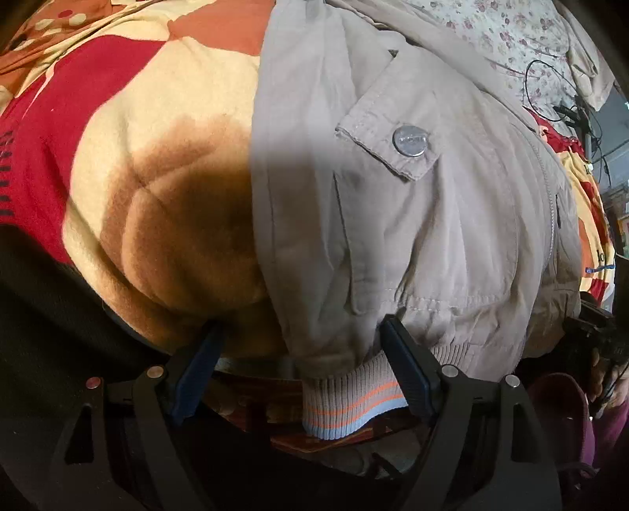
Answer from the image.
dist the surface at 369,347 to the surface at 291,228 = 60 mm
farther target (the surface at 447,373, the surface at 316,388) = the surface at 316,388
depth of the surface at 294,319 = 85 mm
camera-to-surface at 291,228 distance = 83 mm
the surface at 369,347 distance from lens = 96 mm
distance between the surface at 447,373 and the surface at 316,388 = 55 mm
